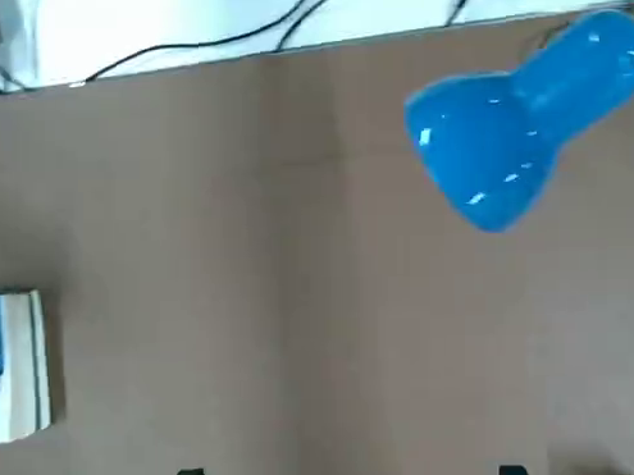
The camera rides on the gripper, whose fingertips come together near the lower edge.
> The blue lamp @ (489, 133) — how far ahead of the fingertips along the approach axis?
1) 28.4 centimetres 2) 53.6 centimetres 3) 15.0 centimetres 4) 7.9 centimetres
3)
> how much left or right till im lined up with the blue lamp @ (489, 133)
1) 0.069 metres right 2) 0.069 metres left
1)
